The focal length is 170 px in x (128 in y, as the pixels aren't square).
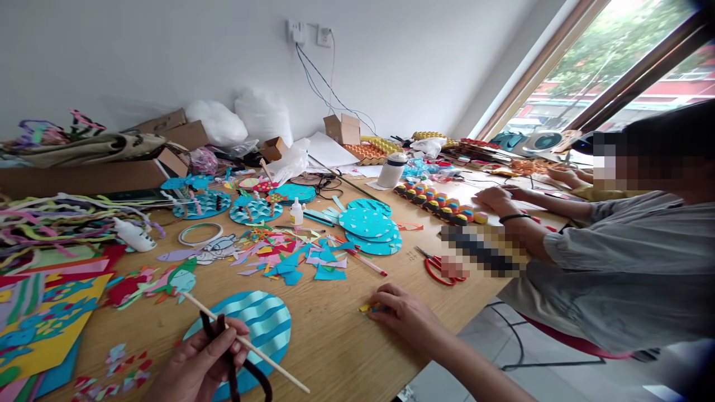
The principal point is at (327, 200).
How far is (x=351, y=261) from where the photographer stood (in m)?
0.390

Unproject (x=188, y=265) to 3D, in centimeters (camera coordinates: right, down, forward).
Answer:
(-28.3, 17.7, 35.7)

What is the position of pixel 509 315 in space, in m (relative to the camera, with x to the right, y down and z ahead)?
(1.018, 0.850, 0.972)

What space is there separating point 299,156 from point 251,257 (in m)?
0.500

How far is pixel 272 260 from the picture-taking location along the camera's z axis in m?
0.379

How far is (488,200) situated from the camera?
2.029ft

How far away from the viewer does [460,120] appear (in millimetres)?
1949

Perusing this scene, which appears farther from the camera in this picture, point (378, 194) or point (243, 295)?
point (378, 194)

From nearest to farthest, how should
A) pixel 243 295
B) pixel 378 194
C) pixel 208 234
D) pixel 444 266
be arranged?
pixel 243 295
pixel 444 266
pixel 208 234
pixel 378 194

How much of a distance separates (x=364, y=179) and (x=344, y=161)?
212 millimetres

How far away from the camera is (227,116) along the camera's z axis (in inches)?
30.26

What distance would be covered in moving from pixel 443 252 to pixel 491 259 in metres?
0.113

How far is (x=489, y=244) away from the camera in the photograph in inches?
18.78

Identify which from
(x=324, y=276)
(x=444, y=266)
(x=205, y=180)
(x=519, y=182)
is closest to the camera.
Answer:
(x=324, y=276)

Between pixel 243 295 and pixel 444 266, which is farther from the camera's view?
pixel 444 266

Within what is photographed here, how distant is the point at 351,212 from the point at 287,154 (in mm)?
395

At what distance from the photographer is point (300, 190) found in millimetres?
616

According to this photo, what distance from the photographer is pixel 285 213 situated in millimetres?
534

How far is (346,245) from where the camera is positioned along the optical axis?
42.0cm

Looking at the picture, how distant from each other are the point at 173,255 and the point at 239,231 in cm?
13.9

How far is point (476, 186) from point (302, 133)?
1004mm

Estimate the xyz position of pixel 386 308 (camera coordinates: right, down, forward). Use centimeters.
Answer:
(10.5, 25.0, 30.5)

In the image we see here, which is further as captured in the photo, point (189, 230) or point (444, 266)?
point (189, 230)
